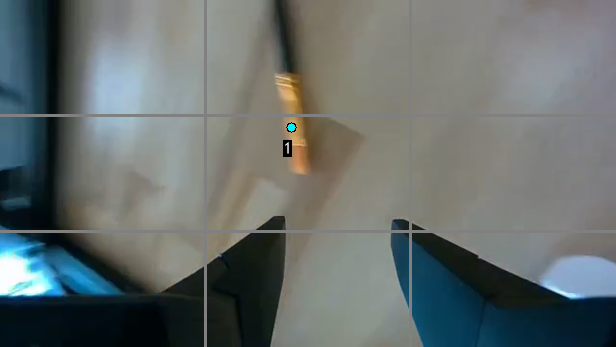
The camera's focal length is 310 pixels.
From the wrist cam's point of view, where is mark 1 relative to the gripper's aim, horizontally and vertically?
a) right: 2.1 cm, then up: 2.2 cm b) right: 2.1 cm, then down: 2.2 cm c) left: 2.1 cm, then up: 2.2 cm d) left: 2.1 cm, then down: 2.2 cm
c
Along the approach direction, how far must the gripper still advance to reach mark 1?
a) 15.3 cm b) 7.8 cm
b
